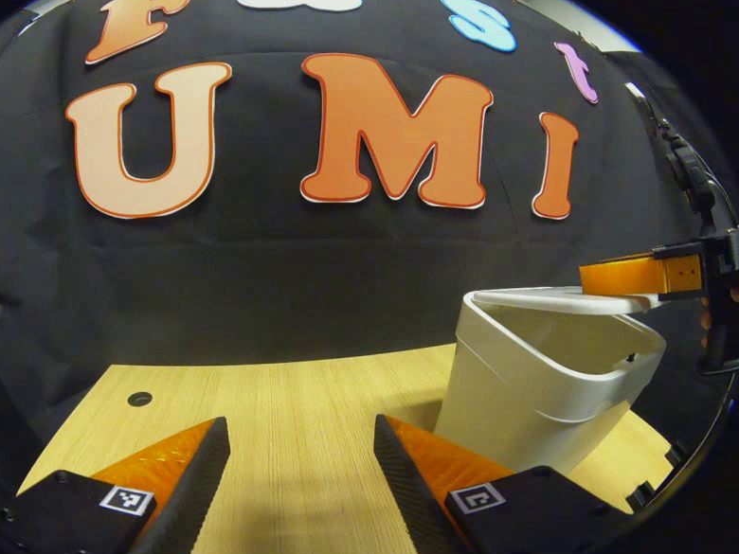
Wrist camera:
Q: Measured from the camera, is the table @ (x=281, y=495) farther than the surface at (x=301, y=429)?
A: no
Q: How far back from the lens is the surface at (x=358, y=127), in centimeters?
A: 47.5 cm
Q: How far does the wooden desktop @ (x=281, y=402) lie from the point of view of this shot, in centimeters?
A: 47.4 cm
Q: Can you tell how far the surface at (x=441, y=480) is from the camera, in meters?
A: 0.089 m
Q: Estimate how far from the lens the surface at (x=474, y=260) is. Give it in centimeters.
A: 66.2 cm
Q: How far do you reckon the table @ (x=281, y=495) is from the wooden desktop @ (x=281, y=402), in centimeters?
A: 21.6 cm
